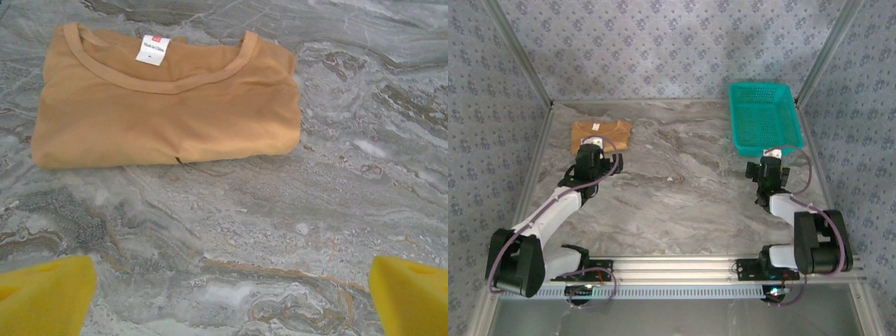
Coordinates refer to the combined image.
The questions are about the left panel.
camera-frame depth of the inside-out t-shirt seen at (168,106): 26.1 centimeters
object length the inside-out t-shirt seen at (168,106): 23.9 centimeters
